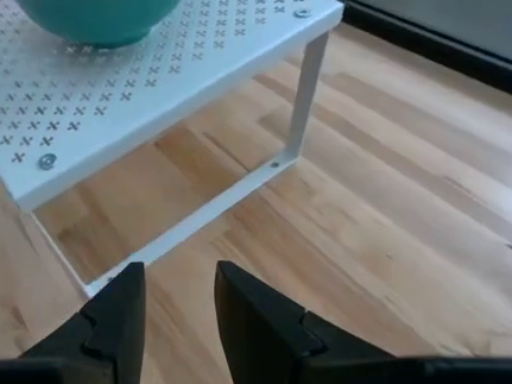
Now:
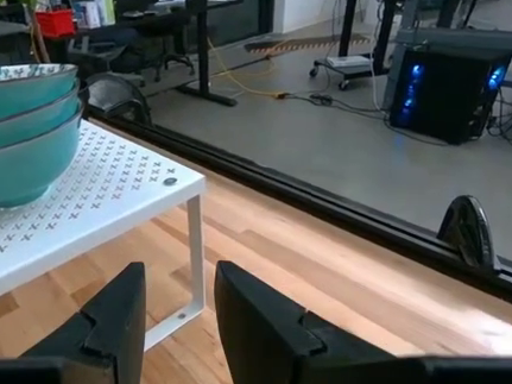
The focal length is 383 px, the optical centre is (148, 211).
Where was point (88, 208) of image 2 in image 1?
[211, 47]
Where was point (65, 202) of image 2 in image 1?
[181, 40]
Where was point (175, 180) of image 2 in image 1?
[306, 11]
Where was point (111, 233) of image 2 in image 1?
[240, 77]
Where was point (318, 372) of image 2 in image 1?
on the gripper
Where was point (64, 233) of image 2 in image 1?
[192, 78]
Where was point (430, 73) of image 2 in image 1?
out of view
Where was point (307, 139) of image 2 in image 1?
out of view
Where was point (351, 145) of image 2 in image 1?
out of view
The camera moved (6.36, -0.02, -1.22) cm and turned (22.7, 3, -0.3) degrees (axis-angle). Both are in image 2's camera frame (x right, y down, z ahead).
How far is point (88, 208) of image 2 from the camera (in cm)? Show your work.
In image 1: (211, 47)
Lens distortion: small
Without the rotation = (211, 47) rotated by (-22.7, -3, 0.3) degrees = (187, 209)
Parallax in x = 187 - 88 = 99 px
Pixels from centre = 187 - 148 = 39 px
Depth = (focal length * move right - pixels from centre * move ahead) / parallax = (383 * 6.36 - 39 * (-1.22)) / 99 = (2435.88 - (-47.58)) / 99 = 2483.46 / 99 = 25.1 cm
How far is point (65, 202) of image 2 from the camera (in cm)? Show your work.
In image 1: (181, 40)
Lens distortion: small
Without the rotation = (181, 40) rotated by (-22.7, -3, 0.3) degrees = (159, 202)
Parallax in x = 159 - 65 = 94 px
Pixels from centre = 159 - 148 = 11 px
Depth = (focal length * move right - pixels from centre * move ahead) / parallax = (383 * 6.36 - 11 * (-1.22)) / 94 = (2435.88 - (-13.42)) / 94 = 2449.3 / 94 = 26.1 cm
